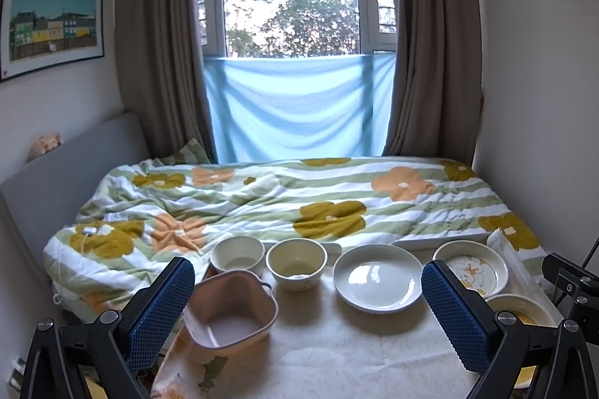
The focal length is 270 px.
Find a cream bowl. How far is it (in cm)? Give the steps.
Pixel: (296, 264)
Opposite edges: (266, 264), (325, 264)
Size in the image = 325 - 266 = 59 px
True size ≈ 11.0 cm
Distance = focal length × true size / size in the image = 270 × 11.0 / 59 = 50.3 cm
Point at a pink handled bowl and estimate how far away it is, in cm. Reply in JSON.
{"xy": [231, 312], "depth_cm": 43.0}
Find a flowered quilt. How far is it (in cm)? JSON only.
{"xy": [292, 201], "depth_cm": 111.2}
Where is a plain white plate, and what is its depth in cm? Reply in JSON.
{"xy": [378, 278], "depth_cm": 49.6}
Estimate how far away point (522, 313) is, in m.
0.326
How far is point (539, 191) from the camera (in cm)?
82.2
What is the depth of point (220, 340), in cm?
37.5
